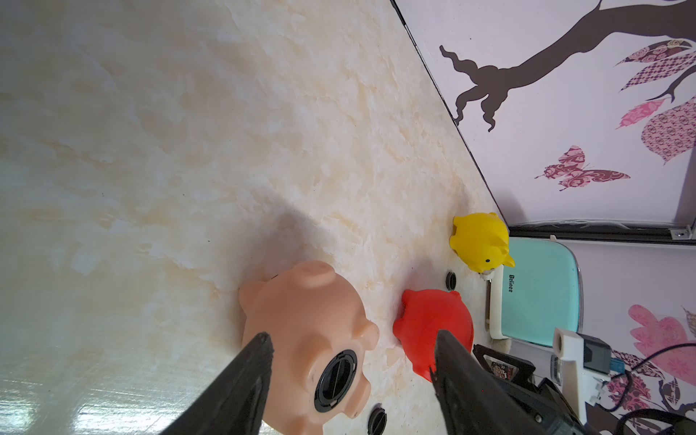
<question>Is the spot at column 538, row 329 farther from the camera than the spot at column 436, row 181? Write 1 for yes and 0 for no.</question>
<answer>1</answer>
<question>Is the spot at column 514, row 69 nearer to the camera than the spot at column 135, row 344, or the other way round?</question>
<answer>The spot at column 135, row 344.</answer>
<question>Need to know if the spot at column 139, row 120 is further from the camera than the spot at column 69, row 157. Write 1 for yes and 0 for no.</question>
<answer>1</answer>
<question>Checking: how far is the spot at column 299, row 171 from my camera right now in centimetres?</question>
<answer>Roughly 27.8 cm.</answer>
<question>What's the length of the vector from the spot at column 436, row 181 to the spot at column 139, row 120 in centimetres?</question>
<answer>Roughly 46.8 cm.</answer>
